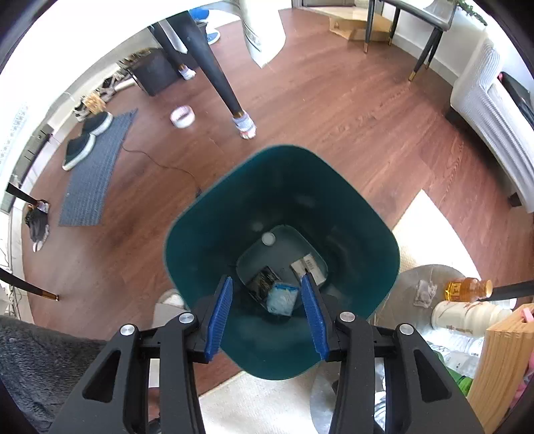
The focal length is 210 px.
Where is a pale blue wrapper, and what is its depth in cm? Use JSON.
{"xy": [283, 298], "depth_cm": 42.2}
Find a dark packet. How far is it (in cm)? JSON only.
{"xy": [264, 282], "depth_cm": 43.9}
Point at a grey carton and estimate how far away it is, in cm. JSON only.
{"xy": [309, 267], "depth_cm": 45.0}
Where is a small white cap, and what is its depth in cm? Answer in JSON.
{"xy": [268, 239], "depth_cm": 47.5}
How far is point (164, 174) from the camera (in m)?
0.571
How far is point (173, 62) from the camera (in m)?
0.609
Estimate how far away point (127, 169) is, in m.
0.599
